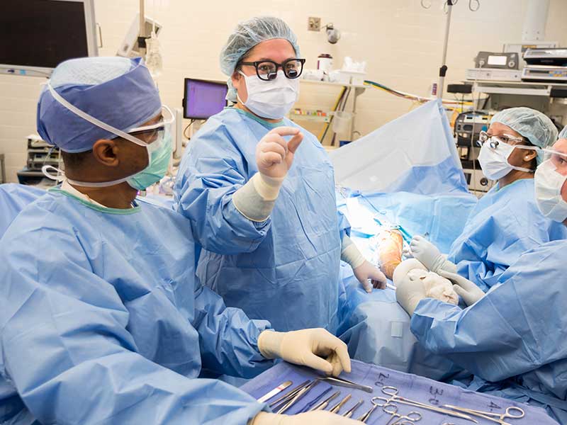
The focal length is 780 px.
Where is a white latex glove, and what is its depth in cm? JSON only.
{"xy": [268, 173], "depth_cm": 157.7}
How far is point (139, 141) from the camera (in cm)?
145.6
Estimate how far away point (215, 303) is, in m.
1.63
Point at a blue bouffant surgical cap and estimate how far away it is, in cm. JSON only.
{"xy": [98, 99], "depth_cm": 139.7}
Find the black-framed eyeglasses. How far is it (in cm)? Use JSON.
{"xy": [273, 67], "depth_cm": 191.9}
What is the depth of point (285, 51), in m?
1.93
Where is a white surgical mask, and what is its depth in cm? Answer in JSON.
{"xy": [271, 95], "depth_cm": 190.9}
